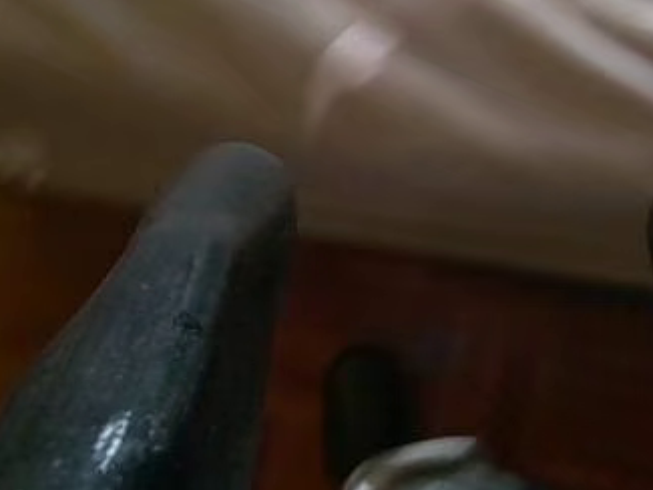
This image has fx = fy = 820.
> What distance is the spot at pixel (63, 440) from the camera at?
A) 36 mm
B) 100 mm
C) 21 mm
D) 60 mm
D)
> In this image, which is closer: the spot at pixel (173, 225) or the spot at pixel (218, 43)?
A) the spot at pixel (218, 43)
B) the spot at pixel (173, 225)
B)
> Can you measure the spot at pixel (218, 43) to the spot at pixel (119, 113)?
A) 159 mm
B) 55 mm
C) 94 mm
B)
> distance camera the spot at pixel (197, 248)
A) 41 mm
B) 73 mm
B)
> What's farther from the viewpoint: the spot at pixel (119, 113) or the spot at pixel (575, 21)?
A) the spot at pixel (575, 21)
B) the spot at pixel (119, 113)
B)
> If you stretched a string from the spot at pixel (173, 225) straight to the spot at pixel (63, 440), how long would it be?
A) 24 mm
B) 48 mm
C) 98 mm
A)
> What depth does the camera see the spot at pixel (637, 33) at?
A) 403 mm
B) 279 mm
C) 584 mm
B)
